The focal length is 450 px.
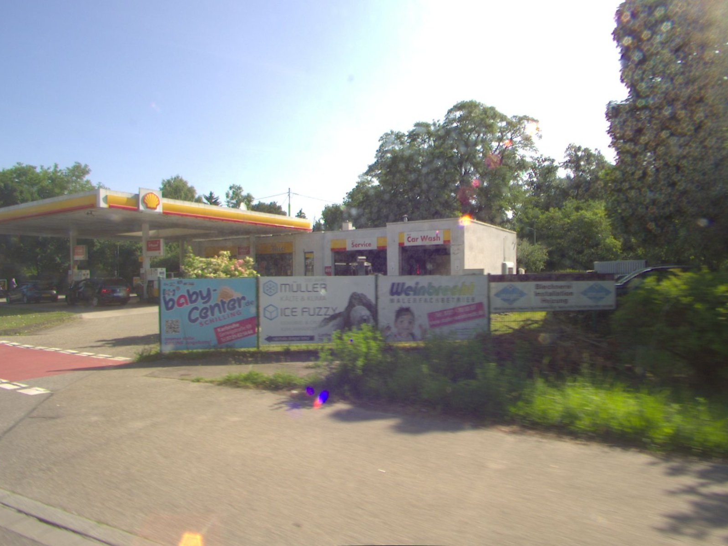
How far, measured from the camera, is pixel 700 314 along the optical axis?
5.46 meters

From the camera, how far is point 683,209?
10.6 meters

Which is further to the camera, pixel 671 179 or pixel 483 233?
pixel 483 233

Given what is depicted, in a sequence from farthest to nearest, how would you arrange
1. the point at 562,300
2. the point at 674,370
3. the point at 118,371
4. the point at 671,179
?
1. the point at 671,179
2. the point at 562,300
3. the point at 118,371
4. the point at 674,370

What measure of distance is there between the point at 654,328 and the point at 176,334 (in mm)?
8562

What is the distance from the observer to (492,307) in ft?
31.6

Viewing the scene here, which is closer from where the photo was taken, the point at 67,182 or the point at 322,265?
the point at 322,265

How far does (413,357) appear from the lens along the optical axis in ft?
24.5

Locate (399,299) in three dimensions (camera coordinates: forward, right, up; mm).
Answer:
(9496, 774, -535)

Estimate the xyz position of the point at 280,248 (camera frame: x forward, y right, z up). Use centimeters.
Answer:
(3614, -661, 186)

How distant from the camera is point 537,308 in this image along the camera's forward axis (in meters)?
9.67

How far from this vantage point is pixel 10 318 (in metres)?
18.2

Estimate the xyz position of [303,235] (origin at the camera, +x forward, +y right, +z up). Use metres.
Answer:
(34.55, -4.59, 2.72)

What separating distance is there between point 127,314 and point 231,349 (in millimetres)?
13997

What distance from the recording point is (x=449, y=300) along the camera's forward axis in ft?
31.6

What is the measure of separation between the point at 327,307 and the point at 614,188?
384 inches

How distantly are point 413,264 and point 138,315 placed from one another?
15.8m

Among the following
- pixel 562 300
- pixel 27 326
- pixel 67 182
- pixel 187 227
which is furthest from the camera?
pixel 67 182

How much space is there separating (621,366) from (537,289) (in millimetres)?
3869

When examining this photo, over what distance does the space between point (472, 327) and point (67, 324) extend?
51.8 ft

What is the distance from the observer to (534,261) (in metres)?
48.3

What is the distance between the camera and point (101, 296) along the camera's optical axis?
2611 cm

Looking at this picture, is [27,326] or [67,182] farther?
[67,182]
